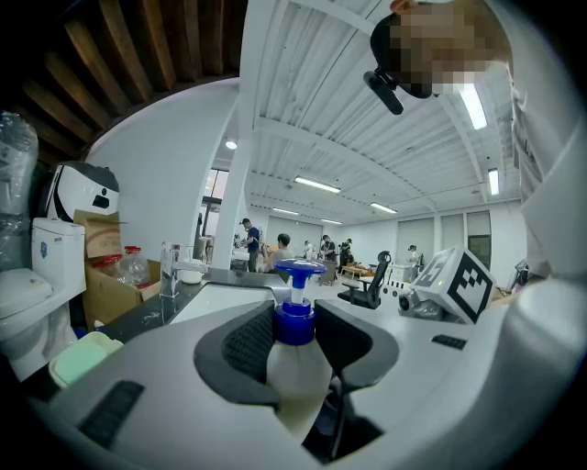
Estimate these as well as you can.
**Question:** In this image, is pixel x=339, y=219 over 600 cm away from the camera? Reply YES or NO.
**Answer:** NO.

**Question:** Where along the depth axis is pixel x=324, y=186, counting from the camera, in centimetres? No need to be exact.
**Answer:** 311 cm.

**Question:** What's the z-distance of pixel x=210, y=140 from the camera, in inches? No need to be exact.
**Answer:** 40 in.

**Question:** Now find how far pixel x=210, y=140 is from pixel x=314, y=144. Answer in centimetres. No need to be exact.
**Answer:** 158 cm.

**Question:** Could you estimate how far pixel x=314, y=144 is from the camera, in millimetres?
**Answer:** 1991 mm.

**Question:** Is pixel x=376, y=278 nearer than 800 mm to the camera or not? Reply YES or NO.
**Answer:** NO.

